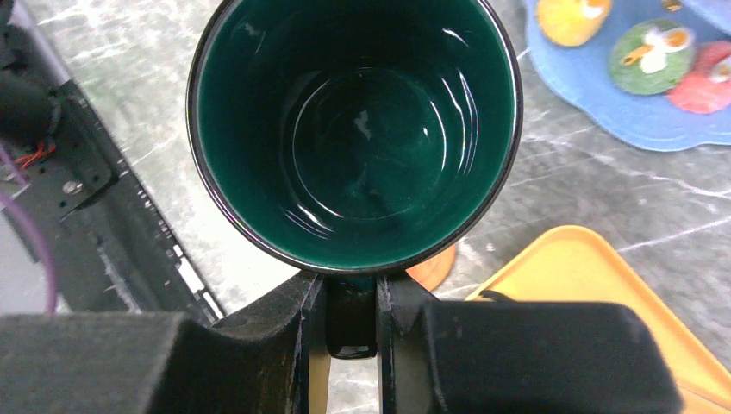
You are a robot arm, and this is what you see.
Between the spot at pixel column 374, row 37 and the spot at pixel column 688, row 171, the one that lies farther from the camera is the spot at pixel column 688, row 171.
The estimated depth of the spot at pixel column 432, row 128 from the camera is 15.1 centimetres.
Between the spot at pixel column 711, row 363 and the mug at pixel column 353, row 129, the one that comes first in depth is the mug at pixel column 353, row 129.
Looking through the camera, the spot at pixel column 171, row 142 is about 35.6 centimetres away.
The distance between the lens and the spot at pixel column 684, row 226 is 30.5 centimetres.
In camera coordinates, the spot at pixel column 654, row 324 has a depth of 29.9 centimetres.
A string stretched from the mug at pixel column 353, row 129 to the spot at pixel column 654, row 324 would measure 30.4 centimetres.
